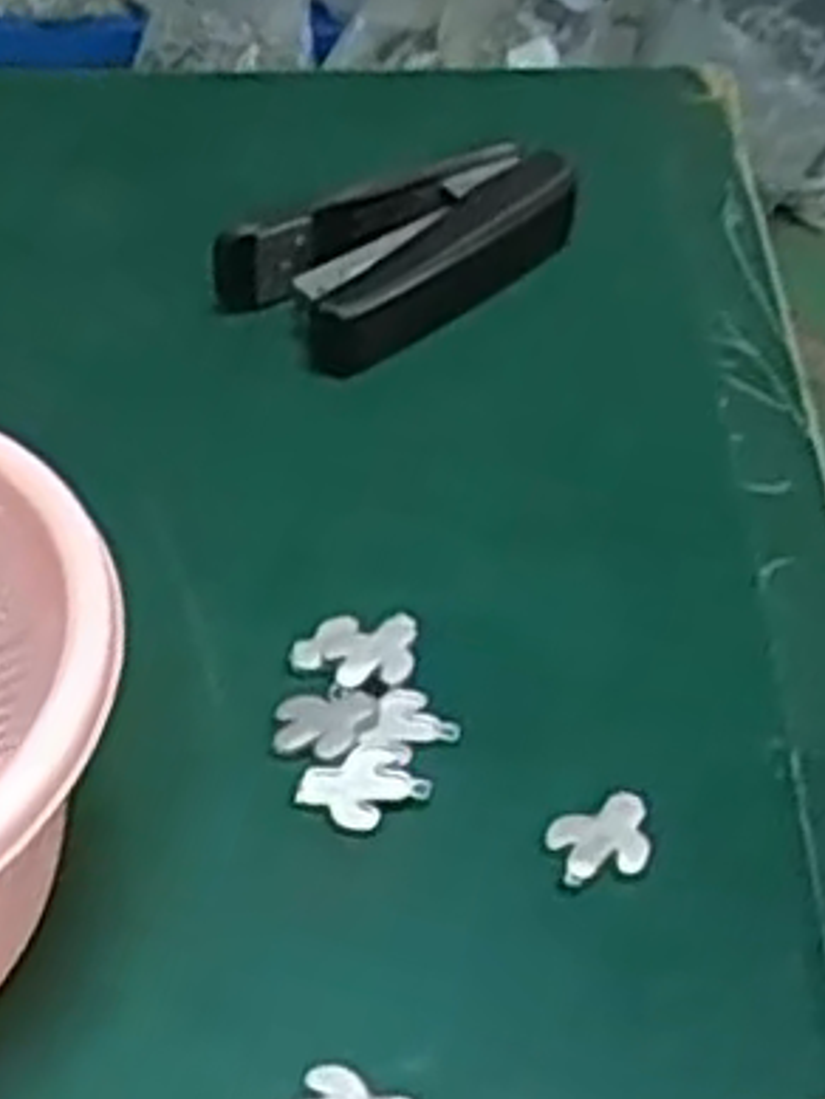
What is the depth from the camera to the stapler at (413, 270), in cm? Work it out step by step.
Edges: (216, 307), (576, 189)
True size across the view ≈ 12.2 cm
Size in the image = sqrt((576 - 216)^2 + (307 - 189)^2) = 379 px
Focal length ≈ 1690 px
Depth = focal length * true size / size in the image = 1690 * 12.2 / 379 = 54.4 cm
